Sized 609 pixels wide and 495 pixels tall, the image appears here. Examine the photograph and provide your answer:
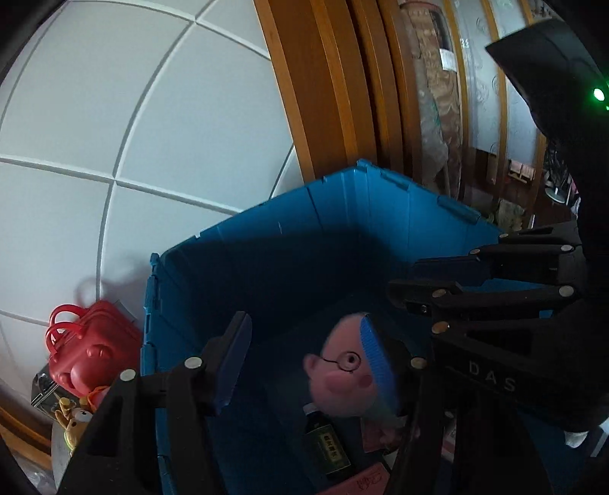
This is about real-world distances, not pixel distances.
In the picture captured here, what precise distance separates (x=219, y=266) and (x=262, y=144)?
33.4 cm

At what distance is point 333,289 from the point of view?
484 mm

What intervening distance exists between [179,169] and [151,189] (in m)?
0.07

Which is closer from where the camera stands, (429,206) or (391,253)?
(429,206)

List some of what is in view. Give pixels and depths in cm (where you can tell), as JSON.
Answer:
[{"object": "yellow plush", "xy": [76, 423]}, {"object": "dark bottle", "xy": [327, 446], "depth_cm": 28.1}, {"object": "blue crate", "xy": [305, 236], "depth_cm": 39.7}, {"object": "red card", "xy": [365, 484]}, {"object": "red toy case", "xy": [91, 343]}, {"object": "plush pig", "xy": [343, 377]}]

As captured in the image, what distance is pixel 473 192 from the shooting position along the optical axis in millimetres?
1048

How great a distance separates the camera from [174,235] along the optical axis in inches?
19.29

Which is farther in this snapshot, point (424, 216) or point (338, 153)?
point (338, 153)

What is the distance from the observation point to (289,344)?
1.514 ft

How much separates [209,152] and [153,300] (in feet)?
1.19

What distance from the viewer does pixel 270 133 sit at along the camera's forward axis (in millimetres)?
519

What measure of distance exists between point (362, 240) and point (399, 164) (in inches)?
14.88

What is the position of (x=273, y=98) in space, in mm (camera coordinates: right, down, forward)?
(-74, -389, 477)

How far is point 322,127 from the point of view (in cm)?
47.9

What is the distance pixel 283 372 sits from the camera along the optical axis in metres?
0.42

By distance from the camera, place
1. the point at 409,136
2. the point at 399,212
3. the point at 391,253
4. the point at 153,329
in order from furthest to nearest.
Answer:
the point at 409,136
the point at 391,253
the point at 399,212
the point at 153,329

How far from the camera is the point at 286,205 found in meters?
0.36

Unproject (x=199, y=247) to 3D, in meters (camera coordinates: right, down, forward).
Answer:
(-0.159, -0.015, 0.334)
